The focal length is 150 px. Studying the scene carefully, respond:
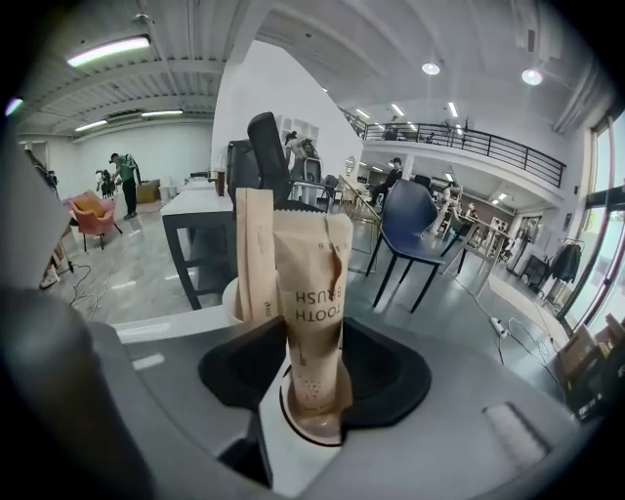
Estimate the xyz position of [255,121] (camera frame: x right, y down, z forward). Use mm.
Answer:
(-343, -697, 647)

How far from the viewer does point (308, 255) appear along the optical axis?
8.4 centimetres

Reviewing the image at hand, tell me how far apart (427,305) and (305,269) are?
53.95 inches

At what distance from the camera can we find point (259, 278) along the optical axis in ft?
0.59

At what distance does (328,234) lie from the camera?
3.41 inches

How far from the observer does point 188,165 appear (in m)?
3.39

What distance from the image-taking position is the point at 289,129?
8.592ft

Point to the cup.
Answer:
(231,298)

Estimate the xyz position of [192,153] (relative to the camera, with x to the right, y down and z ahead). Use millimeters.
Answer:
(-3807, -2828, 3292)

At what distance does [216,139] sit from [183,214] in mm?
1943

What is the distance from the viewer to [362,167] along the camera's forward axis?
6410 mm

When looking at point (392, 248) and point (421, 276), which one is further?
point (421, 276)

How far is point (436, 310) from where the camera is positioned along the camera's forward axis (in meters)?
0.94

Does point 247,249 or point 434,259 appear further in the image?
point 434,259

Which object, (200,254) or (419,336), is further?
(200,254)

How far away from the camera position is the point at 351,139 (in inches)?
146.25

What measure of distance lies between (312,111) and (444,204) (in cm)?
403.2

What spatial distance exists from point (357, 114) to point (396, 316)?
25.743 feet
